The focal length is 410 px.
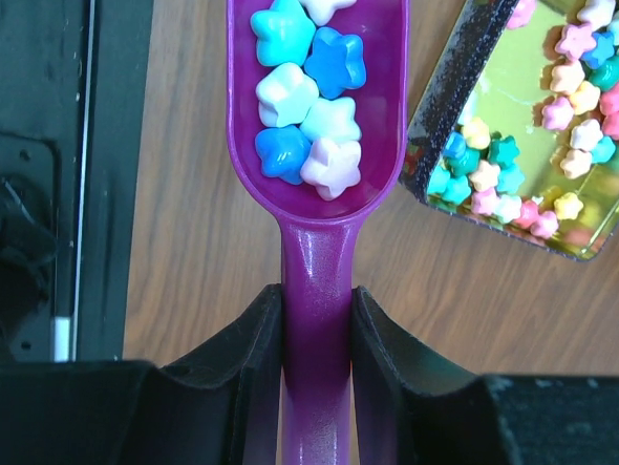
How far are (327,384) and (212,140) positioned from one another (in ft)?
0.65

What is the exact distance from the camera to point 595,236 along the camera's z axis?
0.32m

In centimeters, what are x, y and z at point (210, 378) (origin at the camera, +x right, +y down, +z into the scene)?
(-1.6, 2.4, 6.8)

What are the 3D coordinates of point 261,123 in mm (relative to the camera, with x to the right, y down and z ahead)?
(-16, -36, 136)

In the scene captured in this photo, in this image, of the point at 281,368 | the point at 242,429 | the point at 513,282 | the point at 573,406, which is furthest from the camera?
the point at 513,282

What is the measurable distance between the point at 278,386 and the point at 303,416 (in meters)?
0.02

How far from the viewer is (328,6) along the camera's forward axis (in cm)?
13.1

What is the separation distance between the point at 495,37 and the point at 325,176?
0.561 ft

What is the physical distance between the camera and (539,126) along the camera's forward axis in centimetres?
31.3

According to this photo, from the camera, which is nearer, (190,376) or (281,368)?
(190,376)

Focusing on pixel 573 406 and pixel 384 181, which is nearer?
pixel 573 406

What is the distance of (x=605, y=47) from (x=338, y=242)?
0.28m

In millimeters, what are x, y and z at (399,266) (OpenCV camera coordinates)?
(76, 28, 345)

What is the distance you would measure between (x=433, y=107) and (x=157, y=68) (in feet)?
0.57

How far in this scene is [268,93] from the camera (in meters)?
0.13

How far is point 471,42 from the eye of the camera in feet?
0.82

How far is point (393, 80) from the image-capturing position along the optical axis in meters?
0.14

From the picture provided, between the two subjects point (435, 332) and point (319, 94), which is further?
point (435, 332)

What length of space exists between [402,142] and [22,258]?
255 millimetres

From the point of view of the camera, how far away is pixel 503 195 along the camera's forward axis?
1.048 feet

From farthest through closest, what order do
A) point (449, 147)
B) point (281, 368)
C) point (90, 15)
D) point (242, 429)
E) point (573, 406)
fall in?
point (449, 147) > point (90, 15) > point (281, 368) > point (242, 429) > point (573, 406)

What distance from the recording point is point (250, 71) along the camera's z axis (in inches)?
5.20

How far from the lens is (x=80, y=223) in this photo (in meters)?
0.29
